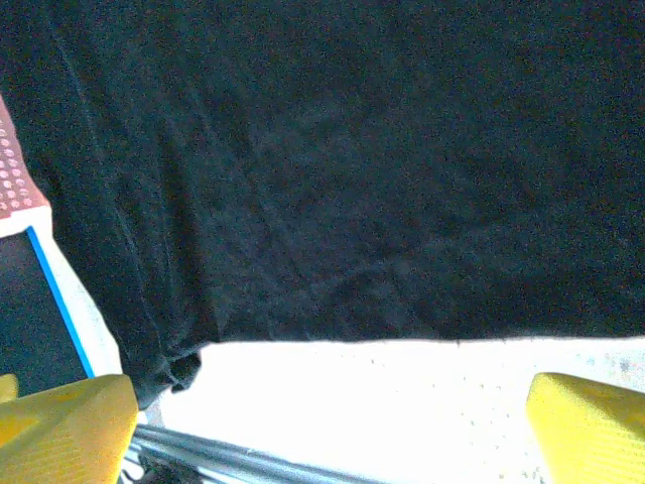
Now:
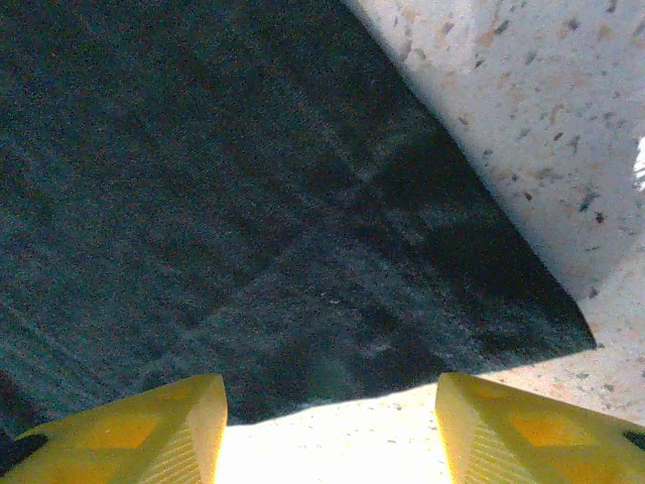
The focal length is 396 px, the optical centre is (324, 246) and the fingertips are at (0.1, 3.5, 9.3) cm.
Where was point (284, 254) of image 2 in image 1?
[600, 187]
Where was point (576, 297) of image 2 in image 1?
out of view
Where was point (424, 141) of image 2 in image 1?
out of view
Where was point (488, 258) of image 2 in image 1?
out of view
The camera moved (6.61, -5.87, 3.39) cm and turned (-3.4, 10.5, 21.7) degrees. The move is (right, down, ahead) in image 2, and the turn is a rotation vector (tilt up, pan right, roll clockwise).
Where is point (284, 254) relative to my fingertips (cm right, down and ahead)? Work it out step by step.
Same point in image 1: (600, 187)
Lens distortion: small
With the camera's turn undone = (600, 187) rotated by (3.4, -10.5, -21.7) degrees = (468, 92)
Parallax in x = 468 - 284 = 184 px
Pixels from centre = 468 - 324 = 144 px
Depth = (focal length * move right - pixels from centre * move ahead) / parallax = (396 * 6.61 - 144 * 3.39) / 184 = (2617.56 - 488.16) / 184 = 2129.4 / 184 = 11.6 cm
Right of the camera = (x - centre x) * depth / focal length = (284 - 324) * 11.6 / 396 = -1.2 cm
Down from the camera = (y - centre y) * depth / focal length = (254 - 246) * 11.6 / 396 = 0.2 cm
Offset = (right, down, depth) - fingertips = (-1.2, 0.2, 11.6) - (0.1, 3.5, 9.3) = (-1.3, -3.3, 2.3) cm
Would the fingertips close on that exact spot? no
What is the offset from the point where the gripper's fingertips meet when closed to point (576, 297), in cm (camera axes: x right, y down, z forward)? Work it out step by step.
Same point in image 1: out of view, so can't triangulate
Estimated depth ≈ 8.7 cm
Right of the camera = (x - centre x) * depth / focal length = (576 - 324) * 8.7 / 396 = 5.5 cm
Down from the camera = (y - centre y) * depth / focal length = (297 - 246) * 8.7 / 396 = 1.1 cm
Offset = (right, down, depth) - fingertips = (5.5, 1.1, 8.7) - (0.1, 3.5, 9.3) = (5.4, -2.4, -0.6) cm
Would the fingertips close on that exact spot? no
